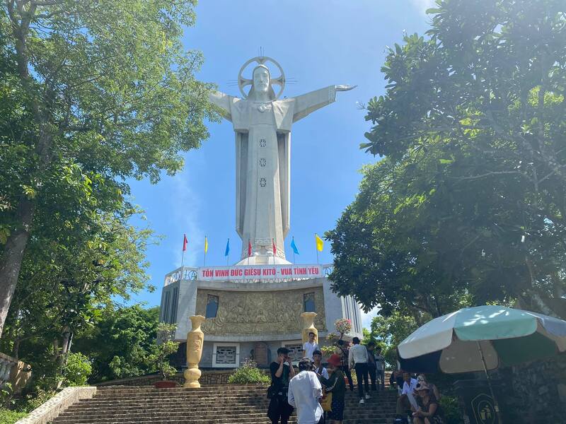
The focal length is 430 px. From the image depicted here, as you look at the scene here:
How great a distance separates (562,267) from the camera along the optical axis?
11.5 meters

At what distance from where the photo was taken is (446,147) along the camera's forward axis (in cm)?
883

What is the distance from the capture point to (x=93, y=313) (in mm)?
10398

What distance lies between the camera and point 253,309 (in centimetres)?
2250

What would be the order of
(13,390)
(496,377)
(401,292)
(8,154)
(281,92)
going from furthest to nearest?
(281,92) > (401,292) > (13,390) > (496,377) > (8,154)

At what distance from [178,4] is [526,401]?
38.0 feet

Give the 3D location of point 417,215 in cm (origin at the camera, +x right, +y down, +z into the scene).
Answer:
(299, 7, 945)

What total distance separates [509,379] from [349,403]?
343 centimetres

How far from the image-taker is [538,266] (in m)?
9.30

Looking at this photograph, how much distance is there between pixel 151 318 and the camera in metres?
28.7

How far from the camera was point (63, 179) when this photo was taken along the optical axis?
7.41 meters

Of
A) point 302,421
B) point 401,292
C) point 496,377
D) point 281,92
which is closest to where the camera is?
point 302,421

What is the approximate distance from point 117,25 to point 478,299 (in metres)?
9.92

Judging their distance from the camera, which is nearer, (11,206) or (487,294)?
(11,206)

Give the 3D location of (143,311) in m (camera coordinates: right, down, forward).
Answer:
(-9.29, 6.69, 28.41)

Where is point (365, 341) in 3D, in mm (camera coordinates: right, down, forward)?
(4579, 7212, 23625)

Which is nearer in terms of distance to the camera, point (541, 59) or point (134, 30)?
point (541, 59)

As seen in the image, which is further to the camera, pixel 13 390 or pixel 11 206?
pixel 13 390

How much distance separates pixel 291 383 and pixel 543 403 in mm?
5671

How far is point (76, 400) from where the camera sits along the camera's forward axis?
34.8 feet

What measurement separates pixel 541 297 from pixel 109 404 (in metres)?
10.0

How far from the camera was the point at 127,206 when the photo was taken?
1046 cm

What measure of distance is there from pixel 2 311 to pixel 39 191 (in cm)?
228
